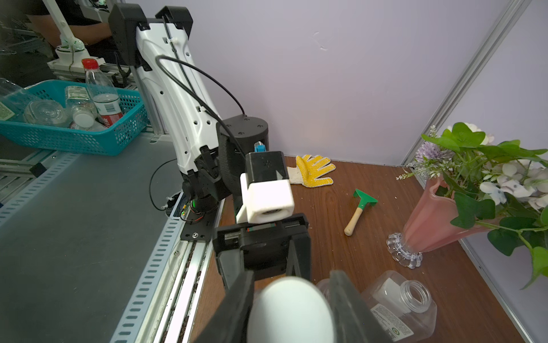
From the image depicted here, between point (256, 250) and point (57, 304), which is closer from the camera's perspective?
point (256, 250)

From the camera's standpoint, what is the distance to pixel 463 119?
2.020 ft

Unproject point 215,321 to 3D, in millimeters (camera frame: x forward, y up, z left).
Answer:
(62, -44, 22)

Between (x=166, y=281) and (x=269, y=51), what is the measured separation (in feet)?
1.995

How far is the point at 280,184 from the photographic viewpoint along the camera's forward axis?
15.6cm

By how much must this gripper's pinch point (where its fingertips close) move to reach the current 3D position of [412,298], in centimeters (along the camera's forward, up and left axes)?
(20.8, -13.4, -20.3)

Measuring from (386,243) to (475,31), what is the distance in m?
0.606

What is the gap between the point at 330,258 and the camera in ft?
1.612

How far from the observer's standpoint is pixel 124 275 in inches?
16.02

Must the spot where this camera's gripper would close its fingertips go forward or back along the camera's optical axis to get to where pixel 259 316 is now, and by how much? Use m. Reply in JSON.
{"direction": "back", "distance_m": 0.023}

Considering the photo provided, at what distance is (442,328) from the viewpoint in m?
0.417

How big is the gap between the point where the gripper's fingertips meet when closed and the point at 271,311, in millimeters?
23

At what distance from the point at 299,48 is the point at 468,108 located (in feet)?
1.821

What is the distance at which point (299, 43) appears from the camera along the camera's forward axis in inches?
21.78

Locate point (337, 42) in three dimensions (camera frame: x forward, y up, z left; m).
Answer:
(0.552, 0.348, -0.155)

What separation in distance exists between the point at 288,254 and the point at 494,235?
14.13 inches

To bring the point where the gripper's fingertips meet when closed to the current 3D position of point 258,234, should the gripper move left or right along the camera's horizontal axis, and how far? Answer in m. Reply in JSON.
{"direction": "left", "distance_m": 0.026}

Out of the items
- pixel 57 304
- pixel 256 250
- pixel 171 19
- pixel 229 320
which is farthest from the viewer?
pixel 57 304

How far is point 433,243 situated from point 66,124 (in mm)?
1066

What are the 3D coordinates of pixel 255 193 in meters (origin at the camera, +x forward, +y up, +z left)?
(0.150, -0.015, 0.022)

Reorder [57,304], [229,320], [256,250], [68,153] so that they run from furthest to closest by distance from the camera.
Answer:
[68,153]
[57,304]
[256,250]
[229,320]

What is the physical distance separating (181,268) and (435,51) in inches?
34.29

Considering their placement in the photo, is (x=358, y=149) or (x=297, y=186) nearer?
(x=297, y=186)

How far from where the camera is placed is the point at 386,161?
813 millimetres

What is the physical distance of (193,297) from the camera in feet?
1.304

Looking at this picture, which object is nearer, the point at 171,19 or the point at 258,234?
the point at 258,234

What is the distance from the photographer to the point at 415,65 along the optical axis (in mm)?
588
